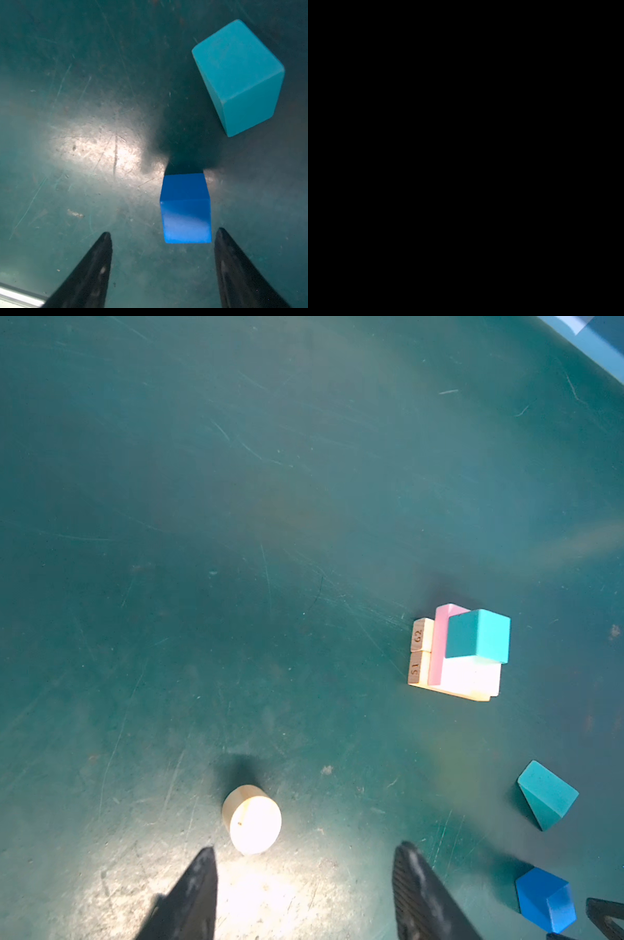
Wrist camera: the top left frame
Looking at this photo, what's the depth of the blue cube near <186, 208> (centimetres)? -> About 10.2 cm from the camera.
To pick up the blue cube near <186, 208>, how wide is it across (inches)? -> It's about 1.2 in across.
